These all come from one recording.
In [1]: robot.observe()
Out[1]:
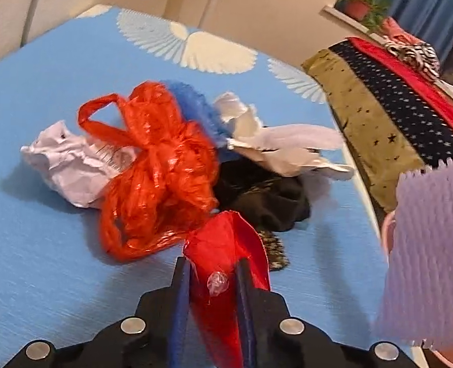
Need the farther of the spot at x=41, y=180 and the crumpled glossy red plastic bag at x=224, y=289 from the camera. the spot at x=41, y=180
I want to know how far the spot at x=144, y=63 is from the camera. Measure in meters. 0.394 meters
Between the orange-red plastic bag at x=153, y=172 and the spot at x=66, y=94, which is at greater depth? the spot at x=66, y=94
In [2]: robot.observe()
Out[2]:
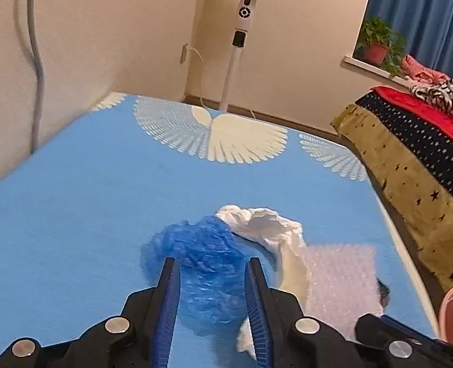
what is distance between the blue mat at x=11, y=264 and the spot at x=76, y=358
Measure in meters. 0.188 meters
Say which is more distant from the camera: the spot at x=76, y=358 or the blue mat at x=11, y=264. the blue mat at x=11, y=264
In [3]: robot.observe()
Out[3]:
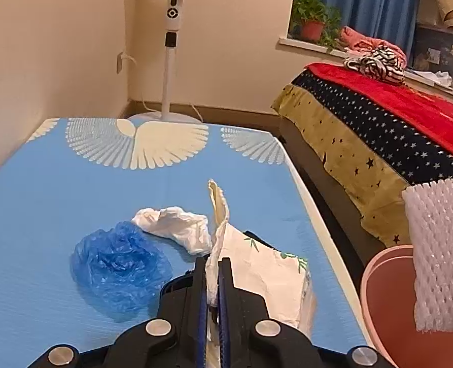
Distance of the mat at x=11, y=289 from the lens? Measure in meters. 0.228 meters
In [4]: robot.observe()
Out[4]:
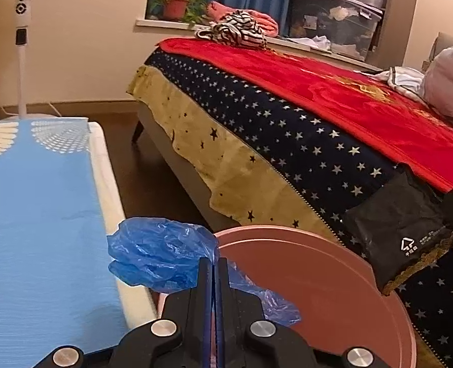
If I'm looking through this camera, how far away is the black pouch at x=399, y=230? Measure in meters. 0.184 meters
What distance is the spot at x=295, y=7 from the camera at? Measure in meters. 2.262 meters
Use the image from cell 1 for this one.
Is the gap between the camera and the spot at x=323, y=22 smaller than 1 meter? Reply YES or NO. NO
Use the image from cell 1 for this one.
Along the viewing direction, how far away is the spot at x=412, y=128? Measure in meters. 0.602 meters
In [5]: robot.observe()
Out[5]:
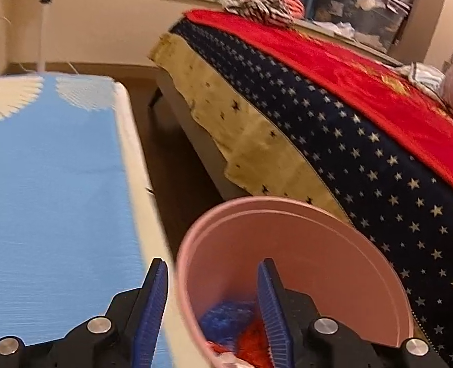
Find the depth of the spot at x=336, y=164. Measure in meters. 0.391 meters
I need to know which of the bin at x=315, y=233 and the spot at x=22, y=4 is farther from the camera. the spot at x=22, y=4
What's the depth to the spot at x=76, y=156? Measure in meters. 0.322 meters
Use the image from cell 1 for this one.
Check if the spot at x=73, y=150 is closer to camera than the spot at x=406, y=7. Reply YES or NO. YES
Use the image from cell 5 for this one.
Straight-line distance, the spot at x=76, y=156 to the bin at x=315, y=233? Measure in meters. 0.301 meters
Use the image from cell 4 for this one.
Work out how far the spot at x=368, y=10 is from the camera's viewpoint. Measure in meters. 1.955 meters
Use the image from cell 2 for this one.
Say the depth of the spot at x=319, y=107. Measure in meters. 1.574 meters
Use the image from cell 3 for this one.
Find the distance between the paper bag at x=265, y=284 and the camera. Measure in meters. 0.130 meters
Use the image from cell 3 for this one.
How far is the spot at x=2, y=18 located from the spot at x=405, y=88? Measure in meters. 1.191 meters
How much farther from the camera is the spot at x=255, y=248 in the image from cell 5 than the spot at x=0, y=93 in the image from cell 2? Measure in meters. 0.146 meters
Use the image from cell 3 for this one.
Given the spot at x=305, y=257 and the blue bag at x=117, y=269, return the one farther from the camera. the spot at x=305, y=257
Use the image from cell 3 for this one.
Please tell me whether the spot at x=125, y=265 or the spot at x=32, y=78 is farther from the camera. the spot at x=32, y=78
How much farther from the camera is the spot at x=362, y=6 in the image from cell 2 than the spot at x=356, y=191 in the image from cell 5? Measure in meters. 0.922 meters
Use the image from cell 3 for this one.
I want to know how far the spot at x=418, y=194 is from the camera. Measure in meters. 0.165 meters
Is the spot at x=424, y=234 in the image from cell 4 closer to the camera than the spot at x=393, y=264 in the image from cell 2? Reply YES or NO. YES
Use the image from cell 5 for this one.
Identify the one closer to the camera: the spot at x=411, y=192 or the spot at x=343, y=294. the spot at x=411, y=192
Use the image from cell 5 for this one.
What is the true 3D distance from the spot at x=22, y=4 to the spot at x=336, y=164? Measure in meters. 1.487 meters
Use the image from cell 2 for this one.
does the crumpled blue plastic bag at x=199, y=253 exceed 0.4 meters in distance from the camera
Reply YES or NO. NO
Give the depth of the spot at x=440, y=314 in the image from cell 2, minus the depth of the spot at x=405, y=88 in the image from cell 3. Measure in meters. -0.722 meters
